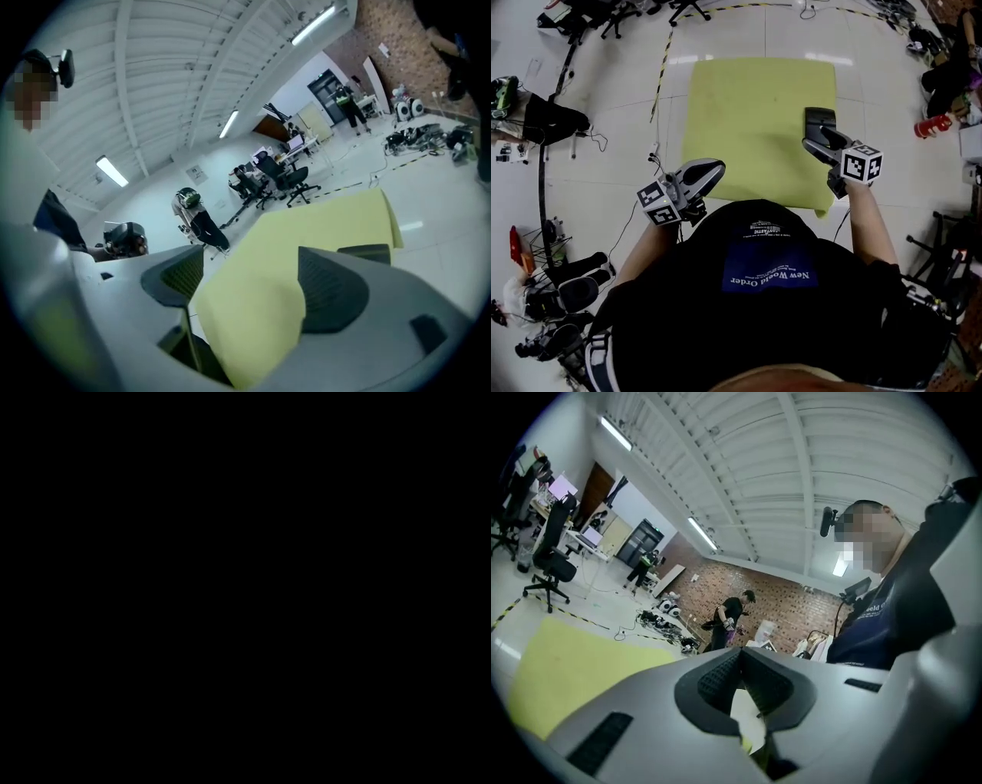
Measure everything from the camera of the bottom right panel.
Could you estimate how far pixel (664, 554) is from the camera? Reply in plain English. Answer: Maybe 693 centimeters.
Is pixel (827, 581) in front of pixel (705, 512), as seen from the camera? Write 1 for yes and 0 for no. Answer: 1
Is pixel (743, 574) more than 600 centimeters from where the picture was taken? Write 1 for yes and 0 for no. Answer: 0
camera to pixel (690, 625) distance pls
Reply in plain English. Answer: Pixel (690, 625) sits about 327 centimeters away.
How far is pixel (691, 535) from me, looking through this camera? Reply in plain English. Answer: About 364 centimeters from the camera.
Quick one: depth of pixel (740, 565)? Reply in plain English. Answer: It's about 363 centimeters away.
